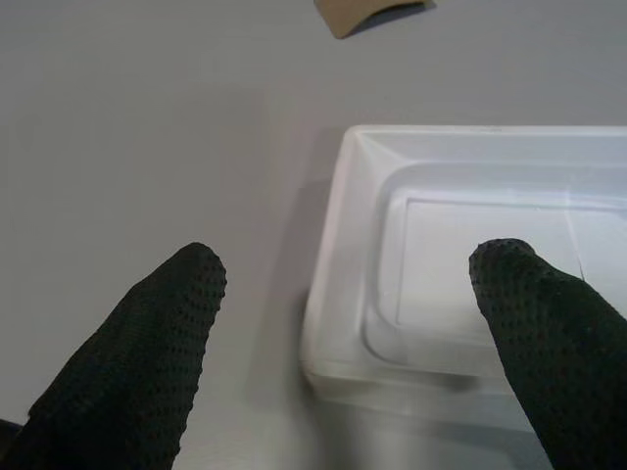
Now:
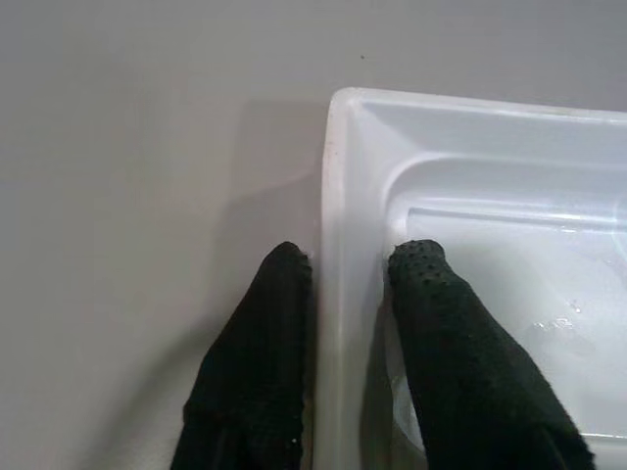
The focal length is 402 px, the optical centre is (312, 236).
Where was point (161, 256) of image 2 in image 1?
[218, 229]
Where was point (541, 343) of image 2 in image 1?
[450, 298]
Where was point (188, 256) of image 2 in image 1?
[233, 229]
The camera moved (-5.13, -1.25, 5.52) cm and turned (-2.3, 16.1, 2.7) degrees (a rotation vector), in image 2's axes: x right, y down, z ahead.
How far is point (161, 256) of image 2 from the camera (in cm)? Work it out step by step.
Same point in image 1: (218, 229)
Lens distortion: small
With the camera's turn undone = (218, 229) rotated by (2.3, -16.1, -2.7) degrees = (86, 219)
Shift in x = 86 - 161 = -75 px
Pixels from centre = 86 - 312 = -226 px
Depth = (focal length * move right - pixels from centre * move ahead) / shift = (402 * (-5.13) - (-226) * 5.52) / (-75) = (-2062.26 - (-1247.52)) / (-75) = -814.74 / (-75) = 10.9 cm
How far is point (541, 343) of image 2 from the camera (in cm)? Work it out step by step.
Same point in image 1: (450, 298)
Lens distortion: small
With the camera's turn undone = (450, 298) rotated by (2.3, -16.1, -2.7) degrees = (334, 275)
Shift in x = 334 - 541 = -207 px
Pixels from centre = 334 - 312 = 22 px
Depth = (focal length * move right - pixels from centre * move ahead) / shift = (402 * (-5.13) - 22 * 5.52) / (-207) = (-2062.26 - 121.44) / (-207) = -2183.7 / (-207) = 10.5 cm
